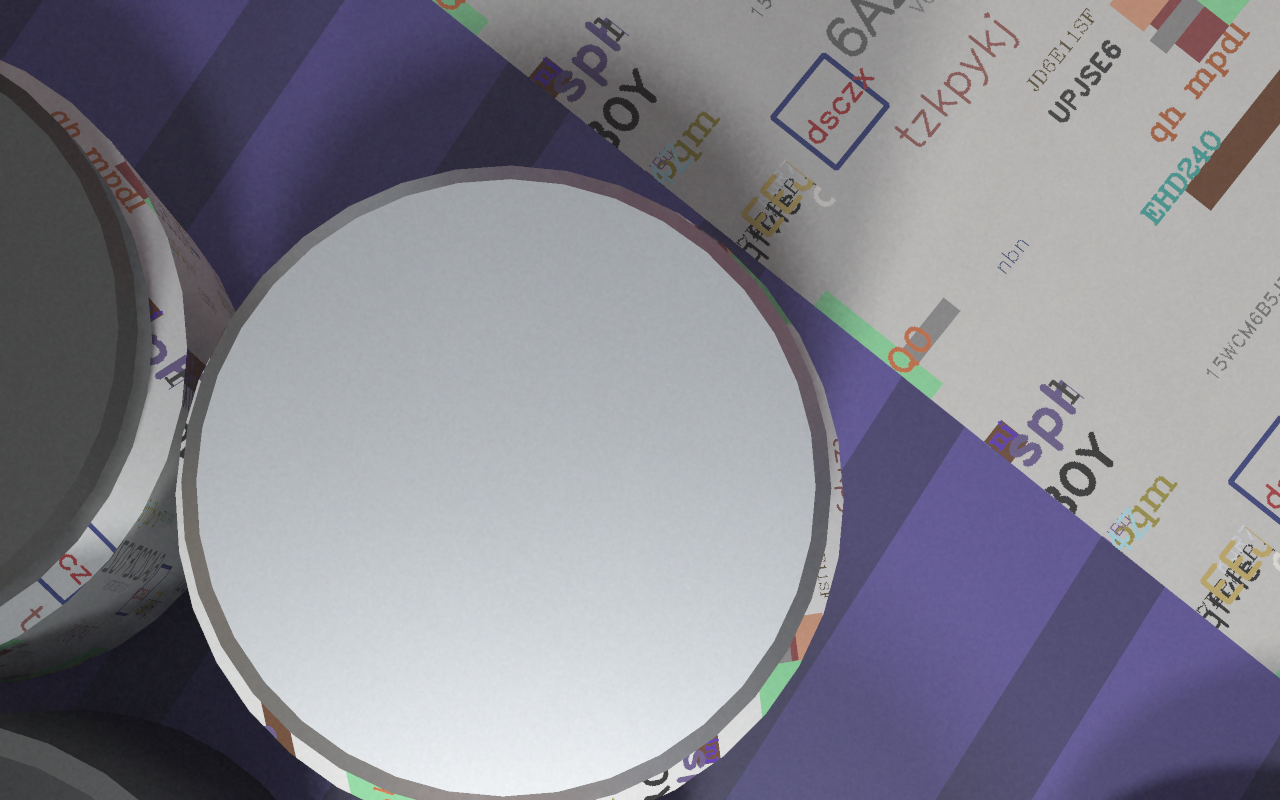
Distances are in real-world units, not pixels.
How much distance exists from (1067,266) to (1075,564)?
0.05 m

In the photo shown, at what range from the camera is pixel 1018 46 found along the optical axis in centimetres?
42.9

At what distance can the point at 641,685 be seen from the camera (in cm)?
30.5

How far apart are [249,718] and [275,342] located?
12.1 centimetres

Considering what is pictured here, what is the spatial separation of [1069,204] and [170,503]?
0.510 feet

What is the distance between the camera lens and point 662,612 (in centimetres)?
30.6

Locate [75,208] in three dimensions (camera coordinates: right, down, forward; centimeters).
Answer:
(-6.8, -2.3, 32.1)

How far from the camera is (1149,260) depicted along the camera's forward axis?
426 mm

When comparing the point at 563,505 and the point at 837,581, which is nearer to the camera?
the point at 563,505

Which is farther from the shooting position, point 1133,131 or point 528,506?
point 1133,131

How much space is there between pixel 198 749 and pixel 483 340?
117 millimetres

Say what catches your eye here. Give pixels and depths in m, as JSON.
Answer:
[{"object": "jar", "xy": [509, 494], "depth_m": 0.307}]

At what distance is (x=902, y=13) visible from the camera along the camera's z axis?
0.43 metres

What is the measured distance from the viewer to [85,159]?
324 millimetres

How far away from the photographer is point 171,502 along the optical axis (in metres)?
0.35

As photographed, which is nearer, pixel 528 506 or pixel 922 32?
pixel 528 506

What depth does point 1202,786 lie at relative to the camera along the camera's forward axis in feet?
1.37

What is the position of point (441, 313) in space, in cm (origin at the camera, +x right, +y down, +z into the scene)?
(-2.3, -1.0, 30.9)
